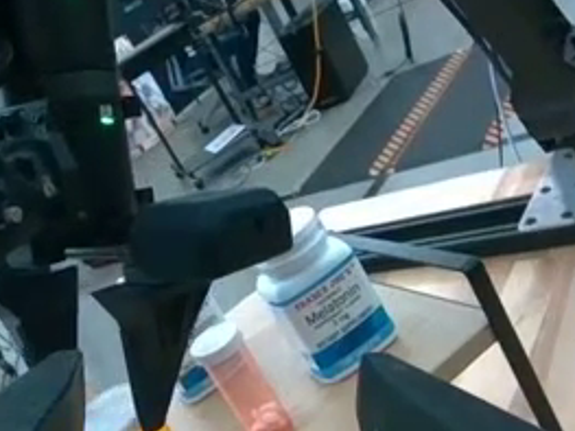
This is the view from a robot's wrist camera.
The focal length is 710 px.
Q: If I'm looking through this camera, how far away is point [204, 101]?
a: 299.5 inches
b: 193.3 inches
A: b: 193.3 inches
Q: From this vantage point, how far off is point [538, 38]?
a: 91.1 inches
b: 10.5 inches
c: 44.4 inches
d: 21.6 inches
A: d: 21.6 inches
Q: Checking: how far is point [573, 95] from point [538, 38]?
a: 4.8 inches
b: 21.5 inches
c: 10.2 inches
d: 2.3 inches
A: d: 2.3 inches
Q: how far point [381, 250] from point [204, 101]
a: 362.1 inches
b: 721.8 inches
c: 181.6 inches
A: c: 181.6 inches
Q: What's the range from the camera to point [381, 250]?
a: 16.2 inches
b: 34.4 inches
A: a: 16.2 inches
